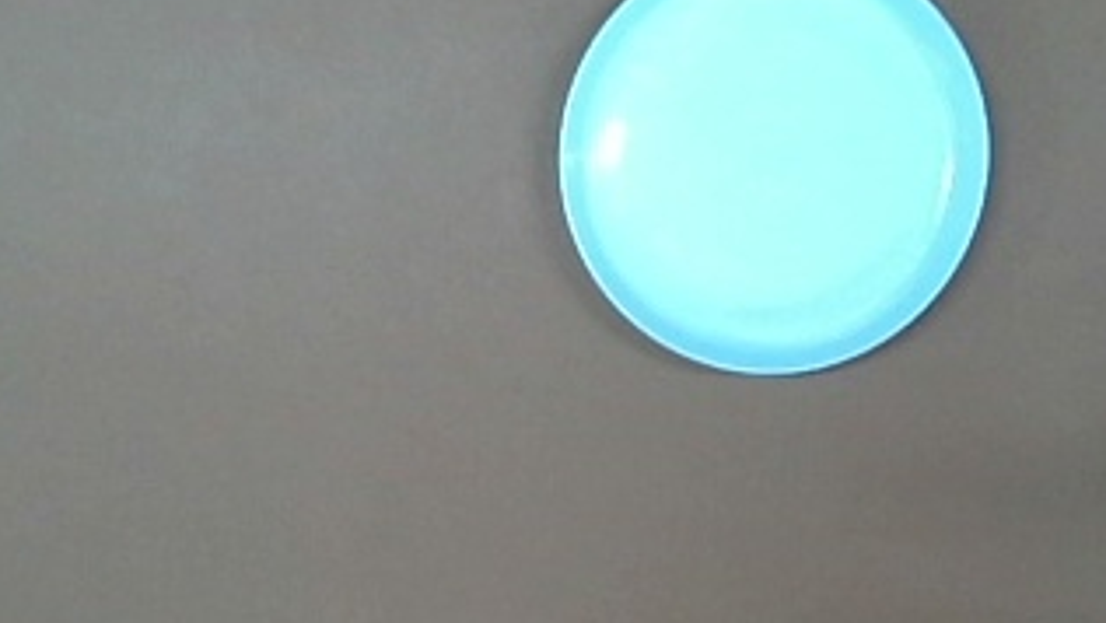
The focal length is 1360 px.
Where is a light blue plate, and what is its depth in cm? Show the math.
Pixel: (778, 138)
Opposite edges: (561, 155), (988, 155)
Apparent size = 988 − 561 = 427 px
True size ≈ 18.5 cm
Distance = focal length × true size ÷ apparent size = 1360 × 18.5 ÷ 427 = 58.9 cm
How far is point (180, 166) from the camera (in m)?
0.616
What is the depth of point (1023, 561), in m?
0.630
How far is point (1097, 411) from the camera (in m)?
0.617
